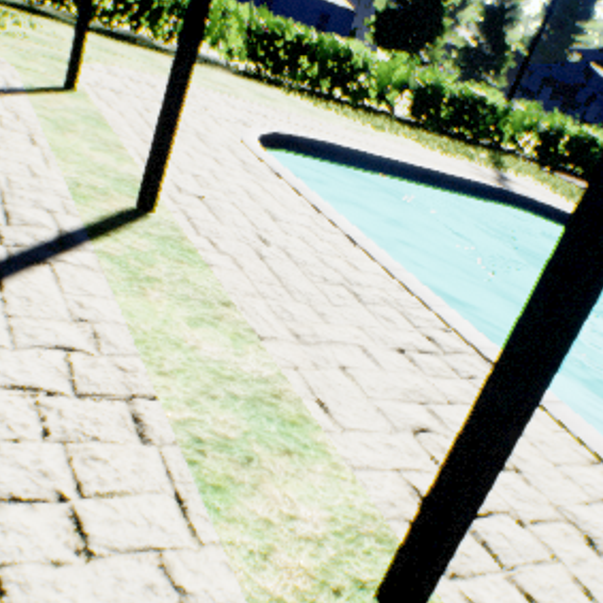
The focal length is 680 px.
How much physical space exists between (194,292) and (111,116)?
545 cm

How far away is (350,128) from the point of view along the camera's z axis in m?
17.4

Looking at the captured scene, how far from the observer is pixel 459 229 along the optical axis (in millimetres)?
16955

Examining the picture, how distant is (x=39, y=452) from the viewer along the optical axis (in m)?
3.27

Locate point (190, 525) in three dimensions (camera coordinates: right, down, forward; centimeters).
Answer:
(-52, 104, 318)

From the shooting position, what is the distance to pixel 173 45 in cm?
1991

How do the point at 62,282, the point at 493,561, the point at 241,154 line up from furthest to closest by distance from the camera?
the point at 241,154, the point at 62,282, the point at 493,561

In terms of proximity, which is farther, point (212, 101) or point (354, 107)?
point (354, 107)

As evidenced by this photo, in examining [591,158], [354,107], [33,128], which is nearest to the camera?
[33,128]

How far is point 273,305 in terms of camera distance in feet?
18.9

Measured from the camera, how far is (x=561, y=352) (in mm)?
2586

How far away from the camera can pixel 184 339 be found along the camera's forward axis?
474cm

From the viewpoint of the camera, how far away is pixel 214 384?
4351 mm

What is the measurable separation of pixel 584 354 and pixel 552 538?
1385cm

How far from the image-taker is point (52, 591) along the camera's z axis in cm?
263

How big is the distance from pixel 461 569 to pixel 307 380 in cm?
170

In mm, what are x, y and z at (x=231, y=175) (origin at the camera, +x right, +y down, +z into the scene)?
(-949, -1695, 9132)

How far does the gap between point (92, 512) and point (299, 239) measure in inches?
195

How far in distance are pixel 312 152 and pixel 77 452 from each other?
11499 mm

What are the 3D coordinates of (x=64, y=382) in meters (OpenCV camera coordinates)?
(-1.33, 0.45, 3.83)

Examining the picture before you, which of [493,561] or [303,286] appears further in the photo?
[303,286]

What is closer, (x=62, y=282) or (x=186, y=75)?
(x=62, y=282)

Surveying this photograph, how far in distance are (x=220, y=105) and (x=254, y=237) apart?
7552 millimetres
